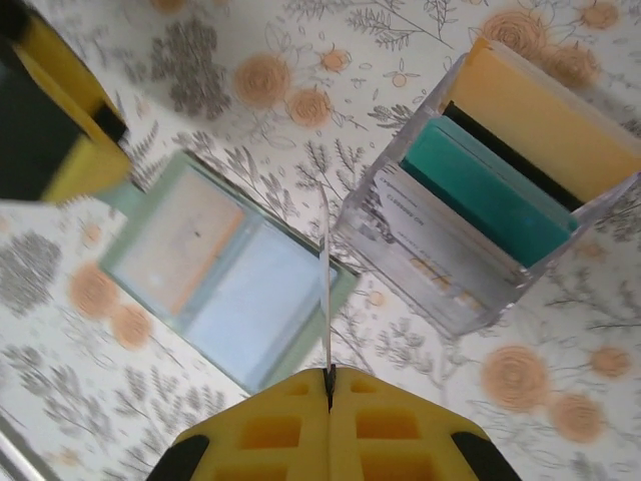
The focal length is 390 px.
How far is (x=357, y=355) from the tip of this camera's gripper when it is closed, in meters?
0.165

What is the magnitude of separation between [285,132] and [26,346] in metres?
0.247

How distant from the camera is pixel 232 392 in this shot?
261 mm

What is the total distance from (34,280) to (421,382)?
28.8 centimetres

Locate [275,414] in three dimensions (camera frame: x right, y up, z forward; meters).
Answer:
(-0.009, -0.032, 0.071)

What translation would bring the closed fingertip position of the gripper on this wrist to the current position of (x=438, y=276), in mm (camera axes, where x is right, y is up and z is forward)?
(63, 15, 127)

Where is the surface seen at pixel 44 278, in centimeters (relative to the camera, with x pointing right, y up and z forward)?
(-20.8, -2.8, 28.9)

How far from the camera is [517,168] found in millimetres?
206

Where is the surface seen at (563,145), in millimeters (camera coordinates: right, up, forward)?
(114, 45, 183)

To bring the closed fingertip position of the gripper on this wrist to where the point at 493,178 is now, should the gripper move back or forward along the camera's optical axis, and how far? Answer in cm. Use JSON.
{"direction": "forward", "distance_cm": 9.9}

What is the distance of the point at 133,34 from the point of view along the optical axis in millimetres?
299

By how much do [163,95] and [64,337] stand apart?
192 mm

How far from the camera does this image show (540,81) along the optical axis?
0.571 ft

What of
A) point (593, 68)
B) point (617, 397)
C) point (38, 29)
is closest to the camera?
point (38, 29)

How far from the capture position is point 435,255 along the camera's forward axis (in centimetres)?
21.4

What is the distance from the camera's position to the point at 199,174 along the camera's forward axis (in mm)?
271

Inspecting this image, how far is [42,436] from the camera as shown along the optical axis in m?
0.276

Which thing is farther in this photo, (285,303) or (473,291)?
(285,303)

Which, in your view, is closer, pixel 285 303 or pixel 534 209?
pixel 534 209

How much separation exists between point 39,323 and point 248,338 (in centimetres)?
16.2

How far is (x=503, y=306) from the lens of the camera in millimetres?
205

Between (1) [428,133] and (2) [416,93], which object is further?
(2) [416,93]

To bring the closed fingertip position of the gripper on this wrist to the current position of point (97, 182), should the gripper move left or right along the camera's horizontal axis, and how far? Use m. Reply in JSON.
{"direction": "left", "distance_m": 0.102}

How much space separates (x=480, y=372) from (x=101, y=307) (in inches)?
10.35

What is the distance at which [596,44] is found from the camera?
0.251 meters

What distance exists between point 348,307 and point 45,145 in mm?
182

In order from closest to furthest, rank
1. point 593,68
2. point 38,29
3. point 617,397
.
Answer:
point 38,29, point 617,397, point 593,68
